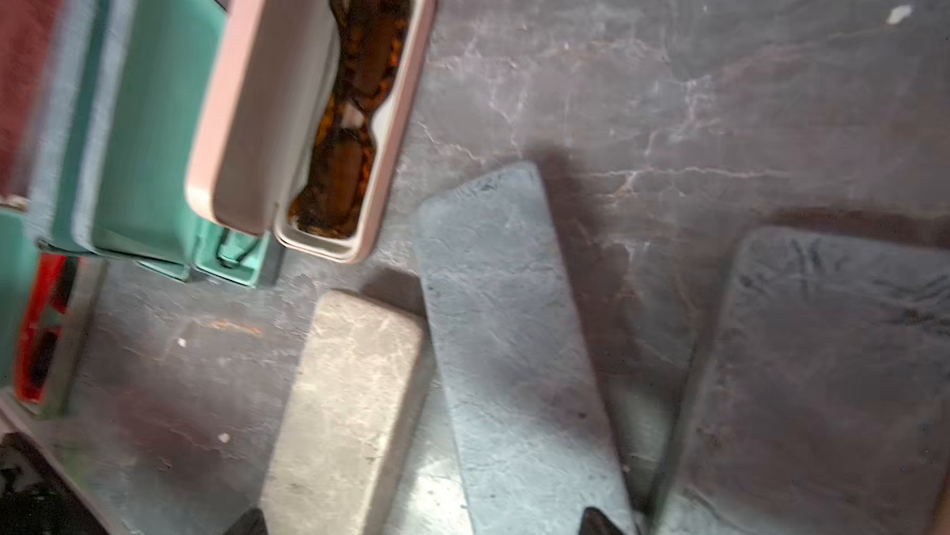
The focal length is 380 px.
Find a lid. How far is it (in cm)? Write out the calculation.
Position in the image: (274, 74)
Opposite edges: (208, 85), (319, 116)
Apparent span = √((319 − 208)² + (116 − 85)²) = 115 px
Real span ≈ 6.5 cm
Distance from the camera = focal length × real span ÷ apparent span = 380 × 6.5 ÷ 115 = 21.5 cm
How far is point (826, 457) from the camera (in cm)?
12.6
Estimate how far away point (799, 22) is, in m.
0.16
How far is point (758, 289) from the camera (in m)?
0.14
